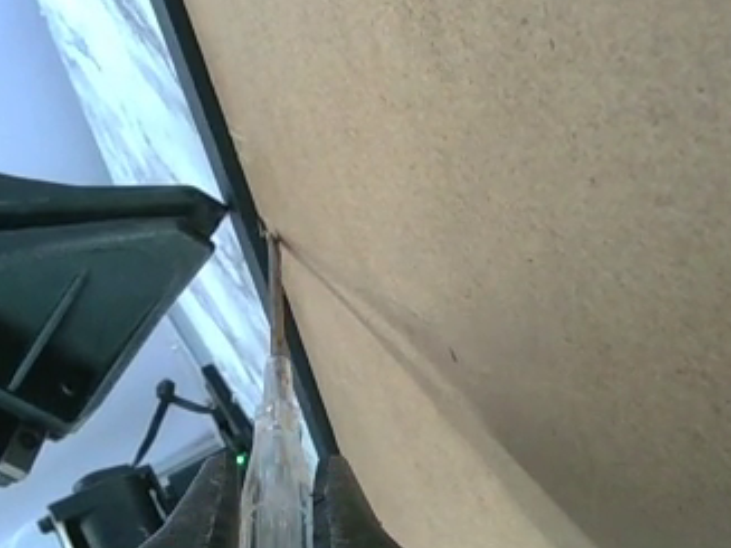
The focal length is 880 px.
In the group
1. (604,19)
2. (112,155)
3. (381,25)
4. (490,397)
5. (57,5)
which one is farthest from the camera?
(112,155)

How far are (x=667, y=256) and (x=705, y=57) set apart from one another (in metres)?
0.020

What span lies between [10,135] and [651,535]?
0.683 meters

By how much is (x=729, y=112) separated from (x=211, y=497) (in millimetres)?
79

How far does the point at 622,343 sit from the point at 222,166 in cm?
14.3

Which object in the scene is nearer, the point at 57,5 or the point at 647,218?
the point at 647,218

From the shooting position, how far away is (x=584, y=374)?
0.349 ft

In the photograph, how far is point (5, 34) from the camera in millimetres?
654

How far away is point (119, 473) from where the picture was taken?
58.3cm

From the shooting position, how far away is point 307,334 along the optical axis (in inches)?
9.33

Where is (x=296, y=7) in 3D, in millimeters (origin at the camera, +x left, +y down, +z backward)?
(11, -41, -138)

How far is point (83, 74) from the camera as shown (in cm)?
55.4

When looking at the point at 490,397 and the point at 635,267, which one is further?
the point at 490,397

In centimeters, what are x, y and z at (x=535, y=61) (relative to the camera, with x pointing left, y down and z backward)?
(-1.6, -2.0, -8.8)

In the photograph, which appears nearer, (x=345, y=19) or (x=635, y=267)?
(x=635, y=267)

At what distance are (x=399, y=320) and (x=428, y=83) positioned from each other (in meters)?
0.060

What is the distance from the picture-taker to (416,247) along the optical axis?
13.7 centimetres

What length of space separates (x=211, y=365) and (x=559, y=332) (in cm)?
57.8

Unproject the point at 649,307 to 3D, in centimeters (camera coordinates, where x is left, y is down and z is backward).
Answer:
(-2.8, 0.3, -8.8)

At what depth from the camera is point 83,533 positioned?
0.543 meters

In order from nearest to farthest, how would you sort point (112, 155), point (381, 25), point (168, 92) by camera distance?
1. point (381, 25)
2. point (168, 92)
3. point (112, 155)

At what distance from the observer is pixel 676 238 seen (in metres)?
0.079

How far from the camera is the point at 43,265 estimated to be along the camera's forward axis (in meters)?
0.234
